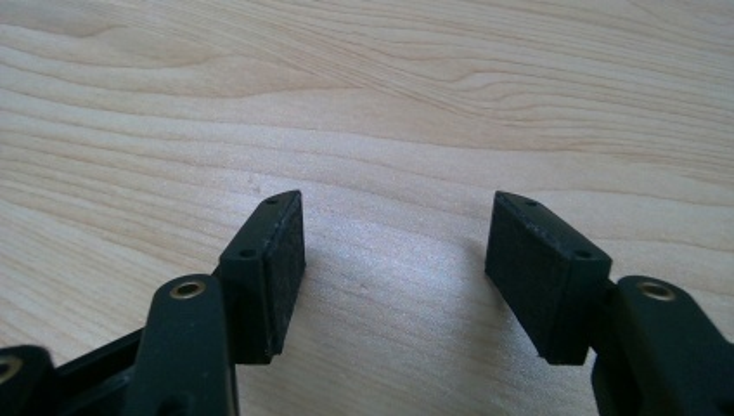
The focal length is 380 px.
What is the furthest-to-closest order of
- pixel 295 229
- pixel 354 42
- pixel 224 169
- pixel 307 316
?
pixel 354 42 > pixel 224 169 > pixel 307 316 > pixel 295 229

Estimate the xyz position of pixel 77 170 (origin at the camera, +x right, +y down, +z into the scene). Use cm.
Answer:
(-10.2, -1.3, 13.1)

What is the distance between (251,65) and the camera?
15.6 cm

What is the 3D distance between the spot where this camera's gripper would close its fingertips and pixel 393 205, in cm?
1.6

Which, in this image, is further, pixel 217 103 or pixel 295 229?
pixel 217 103

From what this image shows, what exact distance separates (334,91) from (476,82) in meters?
0.06

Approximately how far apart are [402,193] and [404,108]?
0.04 m

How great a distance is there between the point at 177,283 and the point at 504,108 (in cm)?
13.1

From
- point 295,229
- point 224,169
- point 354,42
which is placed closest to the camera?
point 295,229

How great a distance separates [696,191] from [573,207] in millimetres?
46

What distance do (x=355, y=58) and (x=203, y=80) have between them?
6.3 centimetres

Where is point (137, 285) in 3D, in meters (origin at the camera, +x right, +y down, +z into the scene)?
(-0.069, 0.023, 0.113)

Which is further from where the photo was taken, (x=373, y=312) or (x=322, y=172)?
(x=322, y=172)

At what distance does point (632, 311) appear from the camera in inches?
2.40

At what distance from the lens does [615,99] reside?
0.15m

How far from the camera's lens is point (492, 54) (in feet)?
0.53

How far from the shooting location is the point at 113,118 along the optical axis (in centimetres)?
14.2

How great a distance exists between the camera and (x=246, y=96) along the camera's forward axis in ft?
0.48

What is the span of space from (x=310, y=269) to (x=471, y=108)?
88 millimetres

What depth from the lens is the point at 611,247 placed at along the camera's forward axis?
0.400ft

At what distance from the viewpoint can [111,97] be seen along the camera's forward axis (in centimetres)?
14.6

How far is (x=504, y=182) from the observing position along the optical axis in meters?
0.13

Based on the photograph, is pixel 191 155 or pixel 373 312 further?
pixel 191 155

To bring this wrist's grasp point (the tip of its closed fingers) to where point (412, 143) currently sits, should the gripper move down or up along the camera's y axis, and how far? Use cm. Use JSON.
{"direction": "up", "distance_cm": 3.0}

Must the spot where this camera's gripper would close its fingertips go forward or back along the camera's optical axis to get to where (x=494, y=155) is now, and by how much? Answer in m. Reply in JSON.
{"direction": "forward", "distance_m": 0.025}

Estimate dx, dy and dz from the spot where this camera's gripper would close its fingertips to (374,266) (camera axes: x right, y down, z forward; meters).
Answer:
(-0.006, 0.012, 0.005)

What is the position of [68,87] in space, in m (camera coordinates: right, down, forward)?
(-0.118, -0.048, 0.148)
